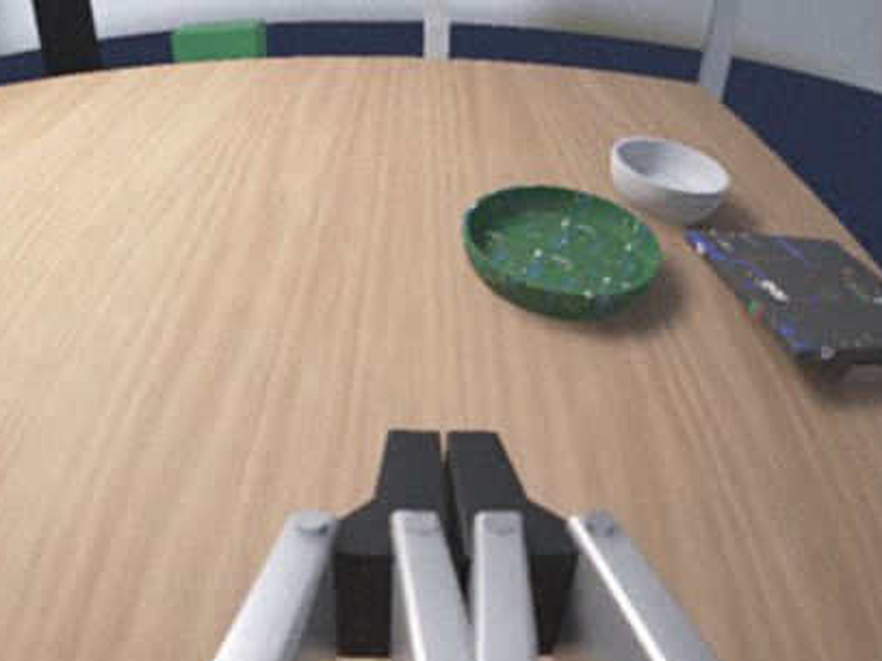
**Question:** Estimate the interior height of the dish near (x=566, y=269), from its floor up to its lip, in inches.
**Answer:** 0.8

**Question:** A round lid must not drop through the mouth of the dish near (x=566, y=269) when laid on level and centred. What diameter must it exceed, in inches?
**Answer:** 5.2

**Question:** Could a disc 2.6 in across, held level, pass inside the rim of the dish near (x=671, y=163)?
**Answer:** yes

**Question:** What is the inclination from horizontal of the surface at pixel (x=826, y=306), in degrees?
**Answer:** 9

